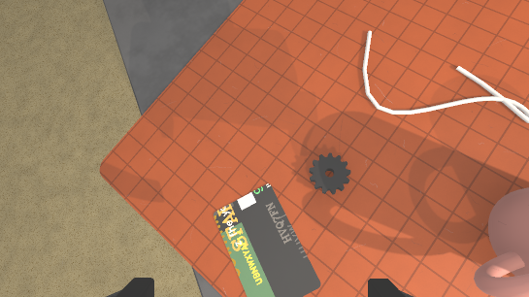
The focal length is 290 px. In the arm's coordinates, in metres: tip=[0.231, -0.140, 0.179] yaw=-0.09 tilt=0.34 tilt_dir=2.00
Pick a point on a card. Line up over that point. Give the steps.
Card: pixel (265, 251)
Spot straight below the gripper: (283, 268)
Gap right in the picture ≈ -0.013 m
Gap up in the picture ≈ 0.012 m
Picture right, in the arm's axes = (cos(yaw), sin(yaw)) = (cos(-0.09), sin(-0.09)) = (0.996, -0.090)
Picture up, in the arm's axes = (-sin(yaw), cos(yaw)) = (0.090, 0.996)
Move = gap right × picture right + gap up × picture up = -0.013 × (0.996, -0.090) + 0.012 × (0.090, 0.996) = (-0.012, 0.013) m
New position = tip + move = (0.231, -0.140) + (-0.012, 0.013) = (0.219, -0.127) m
Distance to move = √((-0.012)² + 0.013²) = 0.018 m
Already lined up (within 0.02 m)? 0.018 < 0.02, so yes
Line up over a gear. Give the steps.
Gear: pixel (329, 181)
Spot straight below the gripper: (283, 268)
Gap right in the picture ≈ 0.038 m
Gap up in the picture ≈ 0.064 m
Picture right, in the arm's axes = (cos(yaw), sin(yaw)) = (cos(-0.09), sin(-0.09)) = (0.996, -0.090)
Picture up, in the arm's axes = (-sin(yaw), cos(yaw)) = (0.090, 0.996)
Move = gap right × picture right + gap up × picture up = 0.038 × (0.996, -0.090) + 0.064 × (0.090, 0.996) = (0.044, 0.060) m
New position = tip + move = (0.231, -0.140) + (0.044, 0.060) = (0.275, -0.080) m
Distance to move = √(0.044² + 0.060²) = 0.074 m
Already lined up (within 0.02 m)? 0.074 ≥ 0.02, so no
